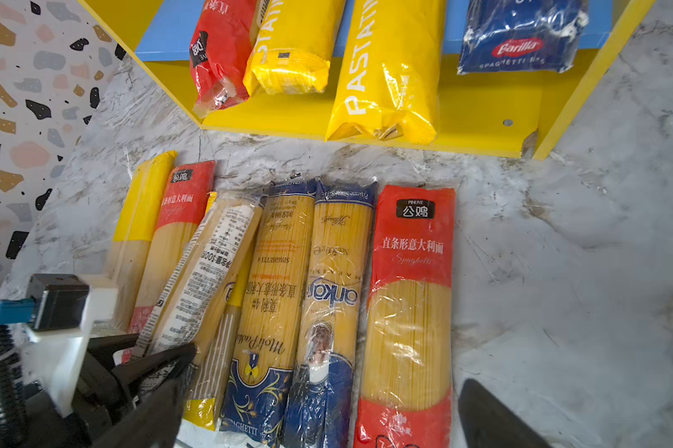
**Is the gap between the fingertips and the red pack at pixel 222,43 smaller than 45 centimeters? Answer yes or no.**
yes

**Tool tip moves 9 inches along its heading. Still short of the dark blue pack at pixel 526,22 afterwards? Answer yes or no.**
no

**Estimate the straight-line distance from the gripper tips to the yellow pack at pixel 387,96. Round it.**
18 centimeters

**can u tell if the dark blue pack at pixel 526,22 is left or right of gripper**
right

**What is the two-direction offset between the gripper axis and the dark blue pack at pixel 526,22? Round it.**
13 centimeters right, 12 centimeters up

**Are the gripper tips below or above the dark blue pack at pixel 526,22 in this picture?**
below

